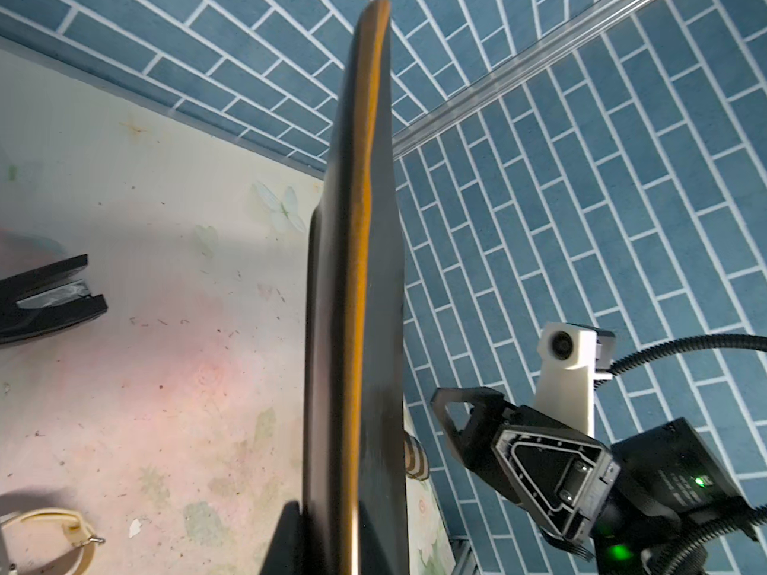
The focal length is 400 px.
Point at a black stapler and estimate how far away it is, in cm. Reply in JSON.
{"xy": [38, 302], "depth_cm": 28.6}
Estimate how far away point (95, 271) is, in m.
0.349
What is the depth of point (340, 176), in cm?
7.1
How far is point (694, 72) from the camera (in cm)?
58.8
